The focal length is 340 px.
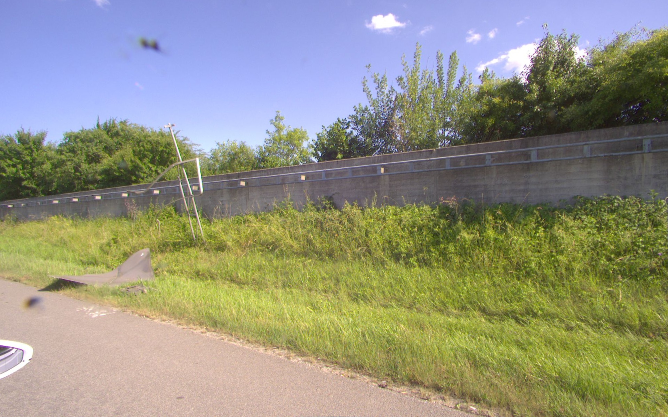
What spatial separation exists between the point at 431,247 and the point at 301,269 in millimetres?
2844

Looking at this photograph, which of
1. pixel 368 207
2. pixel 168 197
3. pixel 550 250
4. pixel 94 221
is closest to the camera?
pixel 550 250

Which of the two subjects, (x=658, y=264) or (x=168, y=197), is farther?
(x=168, y=197)

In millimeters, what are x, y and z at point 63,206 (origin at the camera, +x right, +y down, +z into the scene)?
(-15273, -458, 19275)

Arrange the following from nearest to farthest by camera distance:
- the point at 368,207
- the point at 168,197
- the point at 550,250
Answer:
the point at 550,250
the point at 368,207
the point at 168,197

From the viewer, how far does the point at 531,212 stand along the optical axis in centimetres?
658

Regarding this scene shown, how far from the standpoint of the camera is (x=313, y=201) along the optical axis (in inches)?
389

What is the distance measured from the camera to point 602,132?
6.38 m

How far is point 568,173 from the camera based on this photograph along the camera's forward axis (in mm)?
6677

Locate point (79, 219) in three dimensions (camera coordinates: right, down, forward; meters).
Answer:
(-12.48, 0.21, 16.70)

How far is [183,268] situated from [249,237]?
1.89 meters

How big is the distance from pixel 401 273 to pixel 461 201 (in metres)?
2.22

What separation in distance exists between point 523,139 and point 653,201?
2.35 m

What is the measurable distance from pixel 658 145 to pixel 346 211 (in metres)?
5.97

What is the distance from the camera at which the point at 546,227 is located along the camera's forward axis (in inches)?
248

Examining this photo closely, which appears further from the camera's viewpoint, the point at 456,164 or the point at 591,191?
the point at 456,164

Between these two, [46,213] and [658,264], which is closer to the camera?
[658,264]

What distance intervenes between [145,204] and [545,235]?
1475 cm

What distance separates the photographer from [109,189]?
53.8 ft

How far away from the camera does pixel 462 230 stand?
663 centimetres

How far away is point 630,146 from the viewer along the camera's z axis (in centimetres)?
617

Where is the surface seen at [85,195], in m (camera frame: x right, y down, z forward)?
(-12.40, -0.94, 17.03)

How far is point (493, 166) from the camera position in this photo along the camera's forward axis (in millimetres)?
7091
